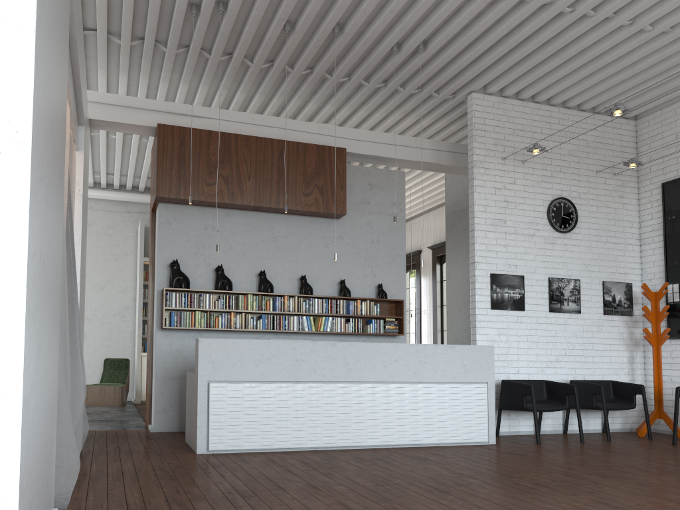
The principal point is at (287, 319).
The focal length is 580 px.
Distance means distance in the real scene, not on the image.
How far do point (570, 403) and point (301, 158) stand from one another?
4811mm

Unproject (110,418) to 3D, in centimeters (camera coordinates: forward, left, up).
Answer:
(899, 274, -152)

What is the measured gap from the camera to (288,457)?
558 centimetres

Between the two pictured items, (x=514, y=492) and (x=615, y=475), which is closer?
(x=514, y=492)

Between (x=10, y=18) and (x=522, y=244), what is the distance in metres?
7.12

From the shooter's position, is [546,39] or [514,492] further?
[546,39]

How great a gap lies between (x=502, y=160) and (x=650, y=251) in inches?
102

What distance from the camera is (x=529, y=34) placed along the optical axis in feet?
21.0

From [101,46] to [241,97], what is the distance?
6.54 feet

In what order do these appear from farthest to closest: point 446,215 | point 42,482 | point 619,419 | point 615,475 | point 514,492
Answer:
1. point 446,215
2. point 619,419
3. point 615,475
4. point 514,492
5. point 42,482

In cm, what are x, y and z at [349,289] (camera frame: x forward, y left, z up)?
(810, -88, 41)

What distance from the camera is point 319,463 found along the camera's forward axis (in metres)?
5.31

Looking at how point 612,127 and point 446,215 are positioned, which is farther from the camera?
point 446,215

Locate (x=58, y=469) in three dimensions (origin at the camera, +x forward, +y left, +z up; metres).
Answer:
(3.64, 1.43, -0.93)

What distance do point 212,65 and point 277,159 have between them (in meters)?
1.39

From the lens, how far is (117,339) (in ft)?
40.8

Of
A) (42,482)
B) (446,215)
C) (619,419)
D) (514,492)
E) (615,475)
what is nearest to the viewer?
(42,482)

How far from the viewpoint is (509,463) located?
5.45 metres

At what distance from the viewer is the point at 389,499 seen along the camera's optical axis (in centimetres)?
398

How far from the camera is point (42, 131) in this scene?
93.9 inches

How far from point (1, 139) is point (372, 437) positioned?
5001mm

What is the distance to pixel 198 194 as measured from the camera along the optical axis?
737cm

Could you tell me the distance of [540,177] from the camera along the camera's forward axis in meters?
8.01
